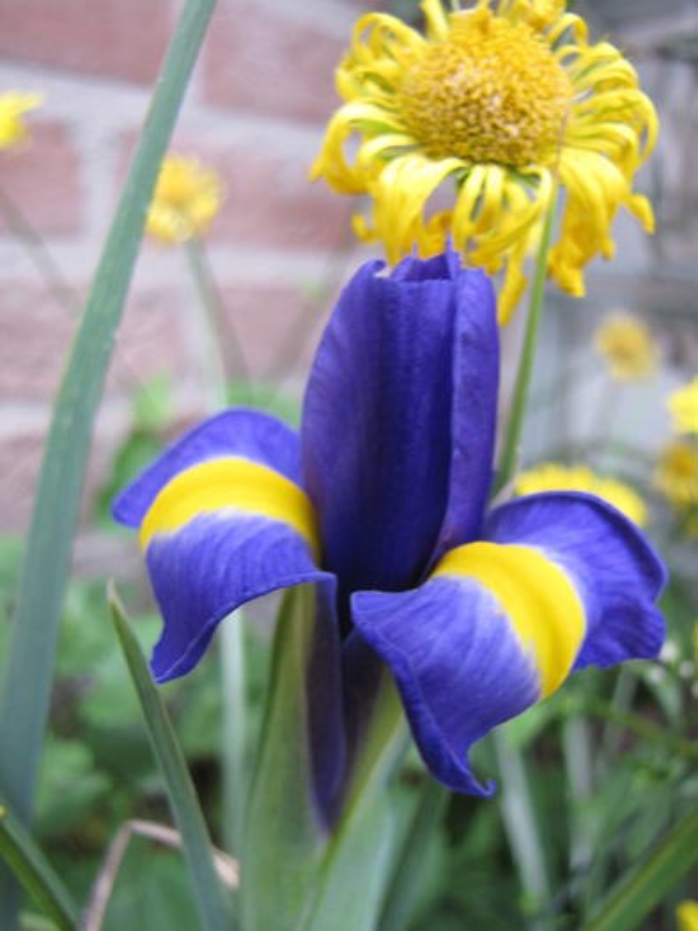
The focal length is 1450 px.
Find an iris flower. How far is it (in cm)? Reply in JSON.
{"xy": [397, 529], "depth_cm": 25.1}
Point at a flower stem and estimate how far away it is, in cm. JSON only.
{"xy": [527, 357], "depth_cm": 24.6}
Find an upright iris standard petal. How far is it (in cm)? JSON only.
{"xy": [401, 421], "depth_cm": 24.1}
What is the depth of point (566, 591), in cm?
23.0
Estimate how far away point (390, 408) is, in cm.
24.1
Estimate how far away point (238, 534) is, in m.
0.236
